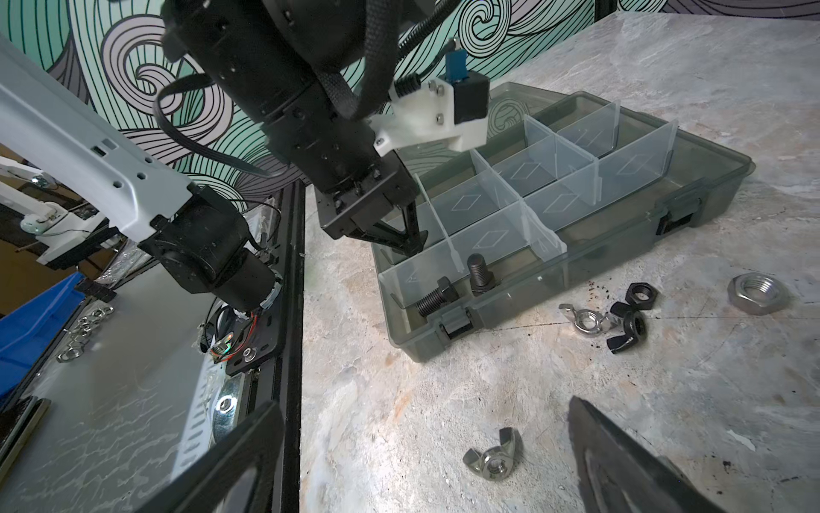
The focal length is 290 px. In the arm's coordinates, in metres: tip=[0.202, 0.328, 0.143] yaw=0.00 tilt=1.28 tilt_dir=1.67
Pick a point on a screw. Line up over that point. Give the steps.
Screw: at (445, 291)
Spot straight below the gripper: (489, 489)
Error right in the image ≈ -0.011 m
Error up in the image ≈ 0.135 m
Image right, in the arm's axes = (cos(yaw), sin(yaw)) = (cos(0.00), sin(0.00)) = (1.000, 0.000)
Image up, in the arm's axes = (-sin(yaw), cos(yaw)) = (0.000, 1.000)
Move = error right · image right + error up · image up = -0.011 · (1.000, 0.000) + 0.135 · (0.000, 1.000) = (-0.011, 0.135) m
Target = tip + move = (0.202, 0.328) + (-0.011, 0.135) = (0.191, 0.463) m
Distance to move = √((-0.011)² + 0.135²) = 0.135 m
Lined up before moving (within 0.02 m)? 0.135 ≥ 0.02, so no
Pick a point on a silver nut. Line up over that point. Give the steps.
Silver nut: at (758, 294)
Spot straight below the gripper: (489, 489)
Error right in the image ≈ 0.203 m
Error up in the image ≈ 0.086 m
Image right, in the arm's axes = (cos(yaw), sin(yaw)) = (cos(0.00), sin(0.00)) = (1.000, 0.000)
Image up, in the arm's axes = (-sin(yaw), cos(yaw)) = (0.000, 1.000)
Move = error right · image right + error up · image up = 0.203 · (1.000, 0.000) + 0.086 · (0.000, 1.000) = (0.203, 0.086) m
Target = tip + move = (0.202, 0.328) + (0.203, 0.086) = (0.405, 0.414) m
Distance to move = √(0.203² + 0.086²) = 0.220 m
Lined up before moving (within 0.02 m)? 0.220 ≥ 0.02, so no
